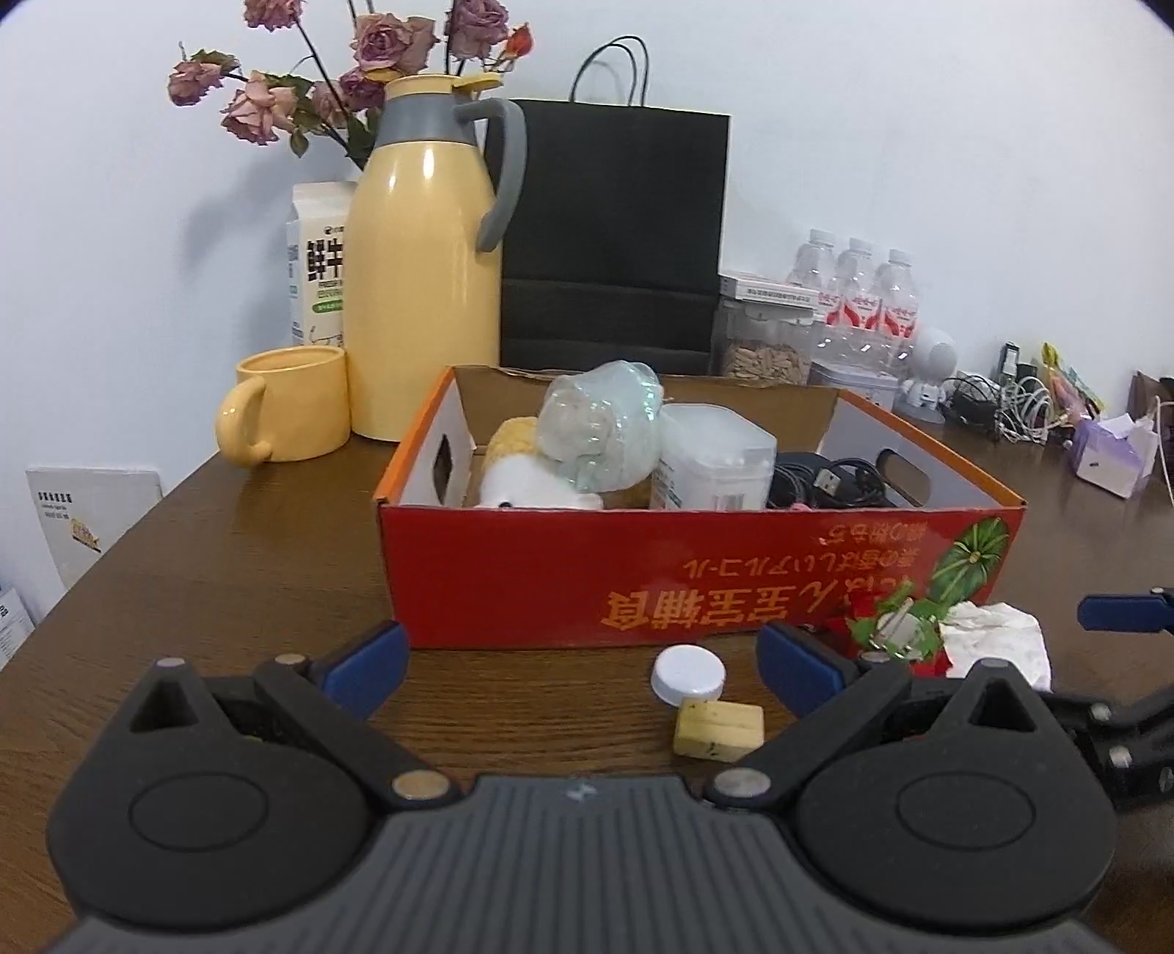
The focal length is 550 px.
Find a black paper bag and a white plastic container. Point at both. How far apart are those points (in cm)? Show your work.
Black paper bag: at (616, 235), depth ≈ 52.4 cm
White plastic container: at (715, 458), depth ≈ 24.3 cm
Gap across the image ≈ 25.0 cm
Depth gap = 52.4 − 24.3 = 28.1 cm
Distance = √(gap across the image² + depth gap²) = √(25.0² + 28.1²) = 37.6 cm
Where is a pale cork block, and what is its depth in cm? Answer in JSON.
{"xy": [720, 728], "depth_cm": 18.1}
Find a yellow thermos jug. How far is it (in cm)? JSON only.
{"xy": [425, 279], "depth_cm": 39.1}
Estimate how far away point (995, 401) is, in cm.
64.7
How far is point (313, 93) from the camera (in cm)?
41.5
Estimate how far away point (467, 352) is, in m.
0.434
